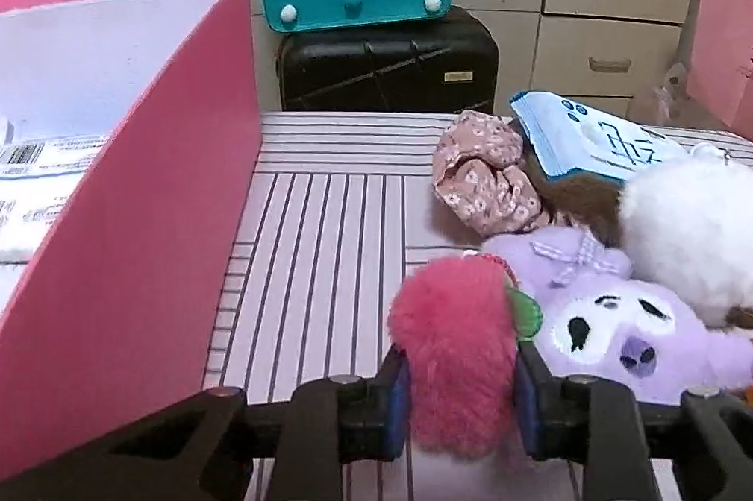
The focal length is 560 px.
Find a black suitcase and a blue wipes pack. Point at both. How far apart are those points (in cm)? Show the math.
Black suitcase: at (388, 71), depth ≈ 84.1 cm
Blue wipes pack: at (601, 138), depth ≈ 29.5 cm
Difference across the image ≈ 26.7 cm
Depth difference = 84.1 - 29.5 = 54.6 cm
Total distance = sqrt(difference across the image^2 + depth difference^2) = sqrt(26.7^2 + 54.6^2) = 60.8 cm
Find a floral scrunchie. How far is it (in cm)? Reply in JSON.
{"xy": [489, 183], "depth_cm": 25.8}
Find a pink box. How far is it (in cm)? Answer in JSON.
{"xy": [145, 242], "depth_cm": 14.2}
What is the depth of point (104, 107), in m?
0.289
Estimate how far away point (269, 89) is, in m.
1.034
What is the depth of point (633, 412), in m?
0.093
